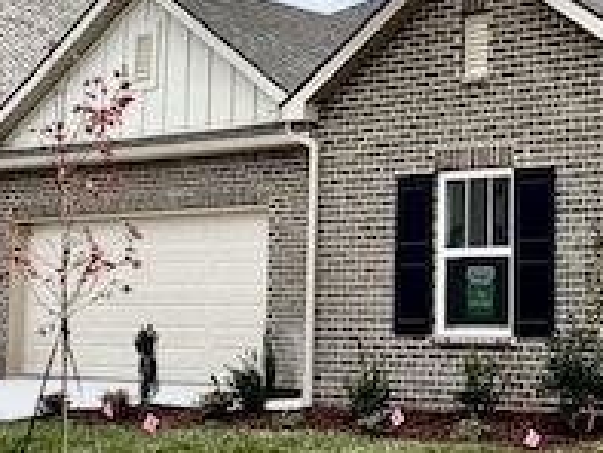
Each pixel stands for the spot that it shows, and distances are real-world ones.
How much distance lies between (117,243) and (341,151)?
476 cm

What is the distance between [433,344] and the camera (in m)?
11.2

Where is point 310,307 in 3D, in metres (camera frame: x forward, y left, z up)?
(12.31, -0.13, -0.89)

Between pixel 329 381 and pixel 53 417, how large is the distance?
112 inches

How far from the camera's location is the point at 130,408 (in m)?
12.6

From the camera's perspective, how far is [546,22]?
1069 centimetres

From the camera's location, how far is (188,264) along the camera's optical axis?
49.3ft

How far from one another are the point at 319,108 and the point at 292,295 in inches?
89.7

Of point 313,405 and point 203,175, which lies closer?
point 313,405

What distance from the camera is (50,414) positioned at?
12.2 metres

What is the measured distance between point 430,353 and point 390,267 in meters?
1.03

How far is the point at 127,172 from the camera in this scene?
614 inches

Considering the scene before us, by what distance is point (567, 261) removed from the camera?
33.8ft

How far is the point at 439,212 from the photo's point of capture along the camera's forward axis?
446 inches

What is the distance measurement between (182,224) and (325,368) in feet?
12.6

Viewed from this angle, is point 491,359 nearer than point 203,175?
Yes

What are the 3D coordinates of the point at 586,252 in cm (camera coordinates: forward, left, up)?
(1019, -268, -24)

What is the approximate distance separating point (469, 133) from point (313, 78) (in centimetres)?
199

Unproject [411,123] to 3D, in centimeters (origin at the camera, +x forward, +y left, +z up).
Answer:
(1169, -117, 108)

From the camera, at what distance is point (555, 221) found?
34.2 feet
